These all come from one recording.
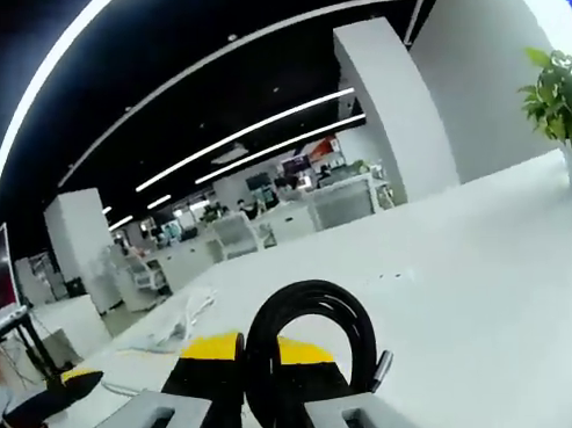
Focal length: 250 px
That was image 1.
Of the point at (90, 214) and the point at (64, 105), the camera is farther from the point at (90, 214).
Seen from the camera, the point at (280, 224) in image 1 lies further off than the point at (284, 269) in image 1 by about 170 cm.
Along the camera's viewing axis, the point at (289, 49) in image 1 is 271 cm out.
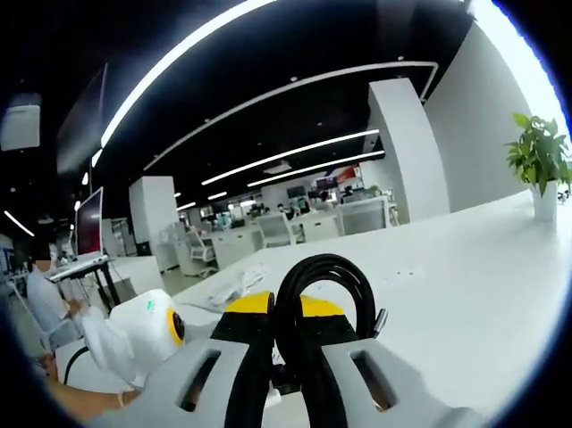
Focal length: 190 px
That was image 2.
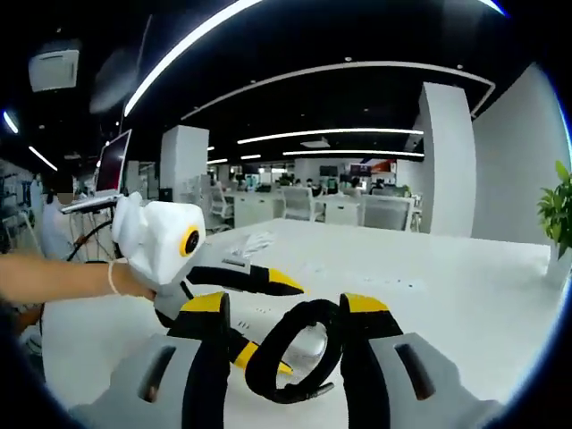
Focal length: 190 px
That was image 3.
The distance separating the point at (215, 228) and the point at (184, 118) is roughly 287 cm.
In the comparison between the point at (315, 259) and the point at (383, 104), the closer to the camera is the point at (315, 259).
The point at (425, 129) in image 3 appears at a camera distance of 207 cm.
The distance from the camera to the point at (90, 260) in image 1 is 338 cm.
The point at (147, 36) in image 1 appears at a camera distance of 162 cm.
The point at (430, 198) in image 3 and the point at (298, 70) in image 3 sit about 271 cm from each other.
